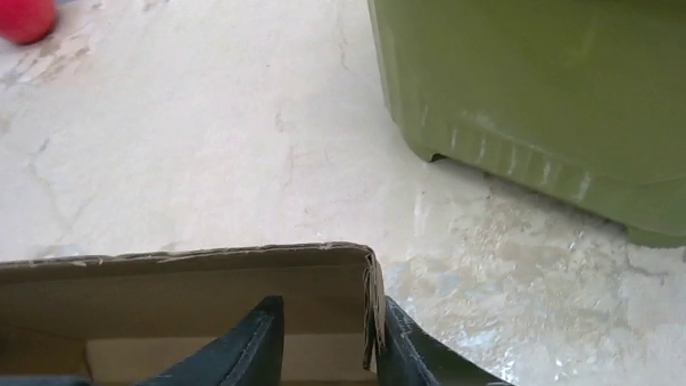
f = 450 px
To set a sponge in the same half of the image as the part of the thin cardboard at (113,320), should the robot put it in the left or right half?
Left
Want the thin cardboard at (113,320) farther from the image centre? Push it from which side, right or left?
Right
